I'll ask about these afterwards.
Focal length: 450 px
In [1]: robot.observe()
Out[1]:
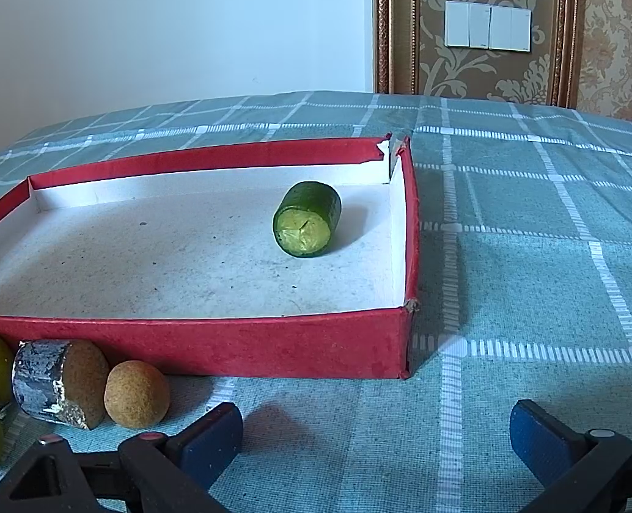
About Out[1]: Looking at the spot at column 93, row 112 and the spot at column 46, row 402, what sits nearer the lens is the spot at column 46, row 402.
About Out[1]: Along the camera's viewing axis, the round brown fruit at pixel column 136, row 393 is 15 centimetres out.
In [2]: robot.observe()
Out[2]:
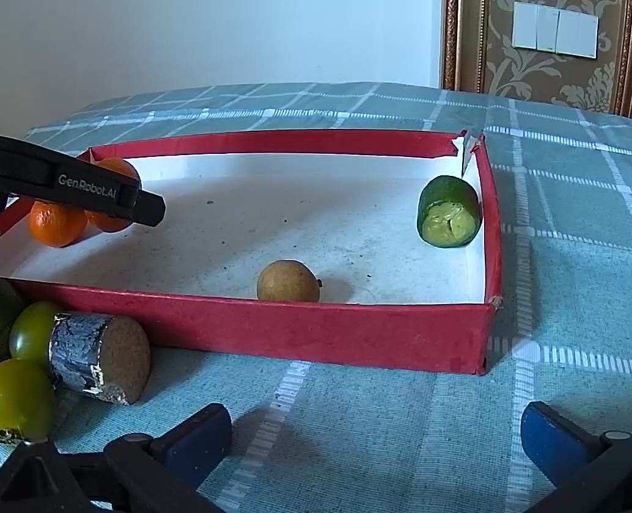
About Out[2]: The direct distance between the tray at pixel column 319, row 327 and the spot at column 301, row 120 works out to 36 centimetres.
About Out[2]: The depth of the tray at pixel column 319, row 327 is 16 centimetres.
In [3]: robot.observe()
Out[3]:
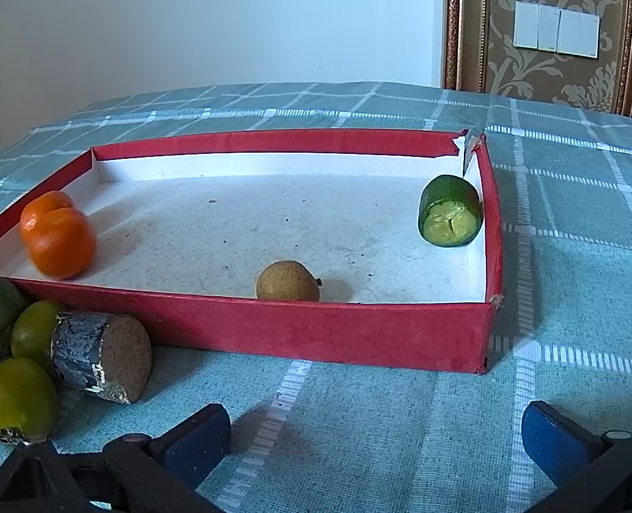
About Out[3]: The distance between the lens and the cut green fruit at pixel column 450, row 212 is 22 centimetres.
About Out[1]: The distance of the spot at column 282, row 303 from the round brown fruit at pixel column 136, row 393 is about 9 centimetres.
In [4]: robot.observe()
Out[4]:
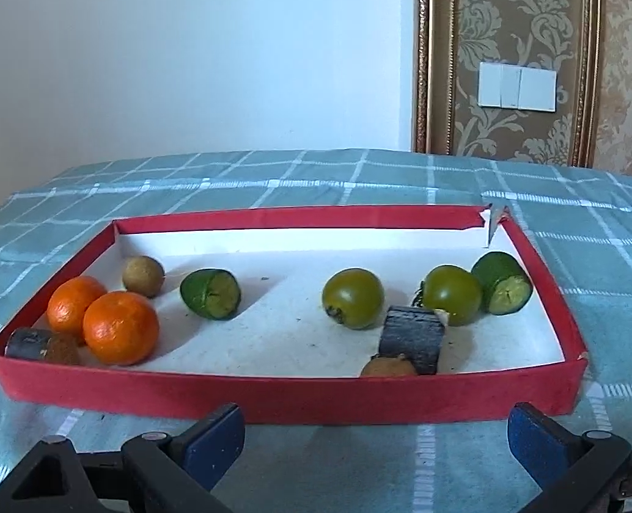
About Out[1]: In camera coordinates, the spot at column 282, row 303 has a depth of 22 centimetres.
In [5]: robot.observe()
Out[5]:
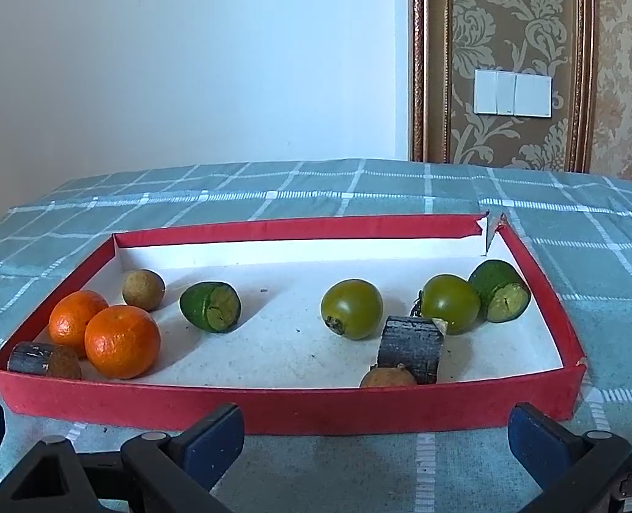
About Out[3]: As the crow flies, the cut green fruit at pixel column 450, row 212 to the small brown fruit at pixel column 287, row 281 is 9 centimetres.
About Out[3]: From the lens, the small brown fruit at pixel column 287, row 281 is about 19 centimetres away.
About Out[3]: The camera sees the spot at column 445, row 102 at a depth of 51 centimetres.
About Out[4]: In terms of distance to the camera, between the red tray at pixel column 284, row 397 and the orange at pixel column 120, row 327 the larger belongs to the orange.
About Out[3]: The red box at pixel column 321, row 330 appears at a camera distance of 16 centimetres.
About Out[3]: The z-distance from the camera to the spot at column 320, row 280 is 22 centimetres.
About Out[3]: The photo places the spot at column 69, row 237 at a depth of 23 centimetres.
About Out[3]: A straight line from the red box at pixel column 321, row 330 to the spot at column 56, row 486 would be 11 centimetres long.
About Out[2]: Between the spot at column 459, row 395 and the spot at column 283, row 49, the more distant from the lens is the spot at column 283, row 49.
